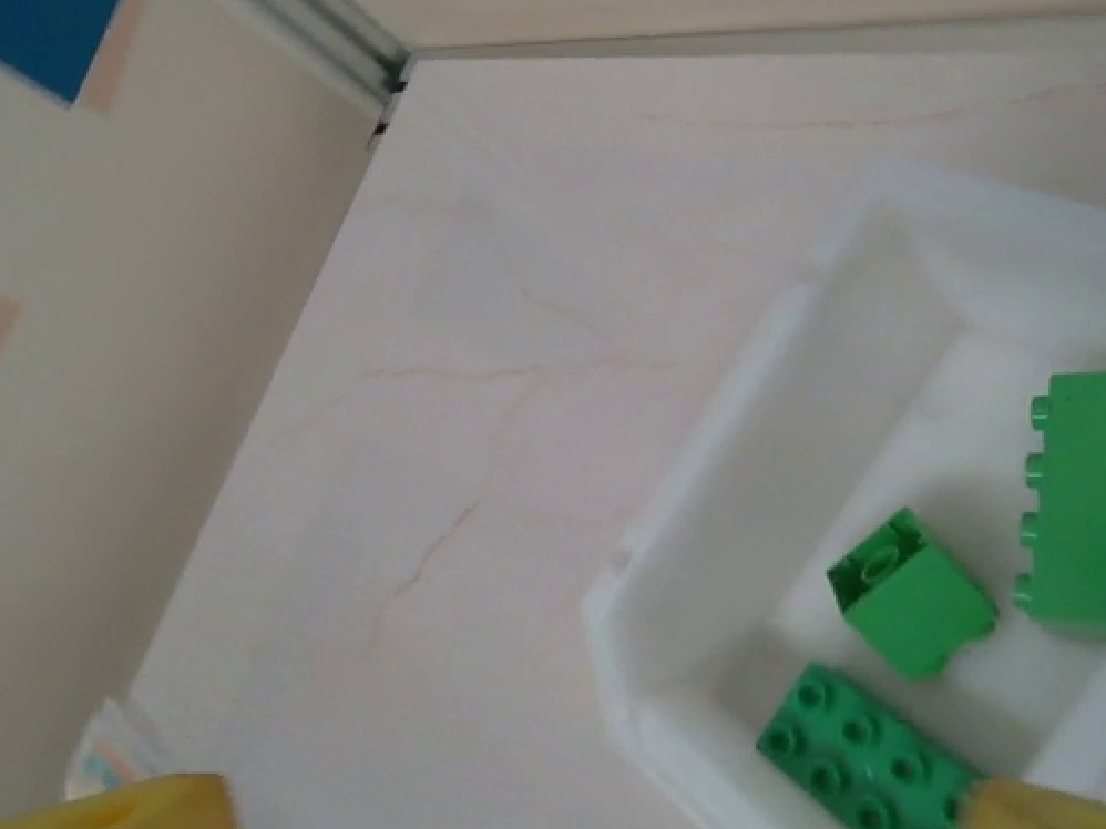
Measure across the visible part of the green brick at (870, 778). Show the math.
Actual size ~ 3.1 cm
Edges: (841, 819), (910, 724)
Size in the image = sqrt((910 - 841)**2 + (819 - 724)**2) = 117 px
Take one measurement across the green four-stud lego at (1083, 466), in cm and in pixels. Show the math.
Actual size ~ 6.5 cm
Edges: (1071, 629), (1091, 373)
Size in the image = sqrt((1091 - 1071)**2 + (629 - 373)**2) = 257 px
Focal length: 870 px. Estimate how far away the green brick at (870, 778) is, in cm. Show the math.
Depth = focal length * actual size / size in the image = 870 * 3.1 / 117 = 23.1 cm
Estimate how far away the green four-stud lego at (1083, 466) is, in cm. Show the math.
Depth = focal length * actual size / size in the image = 870 * 6.5 / 257 = 22.0 cm
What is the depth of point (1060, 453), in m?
0.22
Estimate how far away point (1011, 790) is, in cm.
8.6
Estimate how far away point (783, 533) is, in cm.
26.3
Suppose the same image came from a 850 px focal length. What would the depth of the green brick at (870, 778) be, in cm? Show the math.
Depth = focal length * actual size / size in the image = 850 * 3.1 / 117 = 22.5 cm
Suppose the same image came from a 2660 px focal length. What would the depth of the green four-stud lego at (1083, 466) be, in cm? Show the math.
Depth = focal length * actual size / size in the image = 2660 * 6.5 / 257 = 67.3 cm
